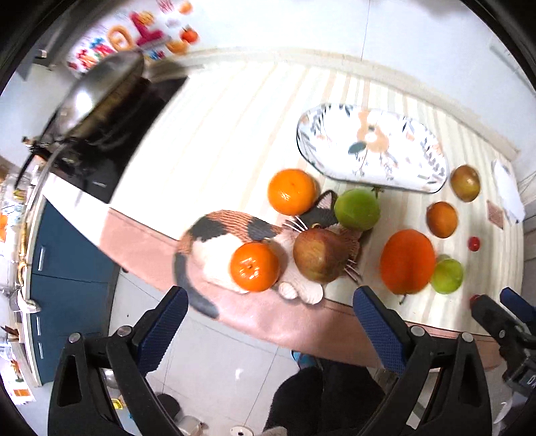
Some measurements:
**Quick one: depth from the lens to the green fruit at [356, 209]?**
Somewhere near 0.233 meters.

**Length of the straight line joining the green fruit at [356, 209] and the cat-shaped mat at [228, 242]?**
That's roughly 0.181 meters.

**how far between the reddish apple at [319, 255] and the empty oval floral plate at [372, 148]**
~0.218 meters

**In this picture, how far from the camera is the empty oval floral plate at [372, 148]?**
Approximately 0.293 meters.

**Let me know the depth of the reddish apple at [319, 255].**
Its depth is about 0.210 meters.

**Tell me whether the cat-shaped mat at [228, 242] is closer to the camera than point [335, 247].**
No.

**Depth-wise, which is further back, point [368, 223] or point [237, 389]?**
Point [237, 389], by depth.

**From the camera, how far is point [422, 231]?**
0.255 meters, roughly.

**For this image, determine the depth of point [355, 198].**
Approximately 0.235 meters.

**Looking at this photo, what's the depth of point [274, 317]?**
I'd estimate 0.255 meters.

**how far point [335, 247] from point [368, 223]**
It's about 0.061 meters.

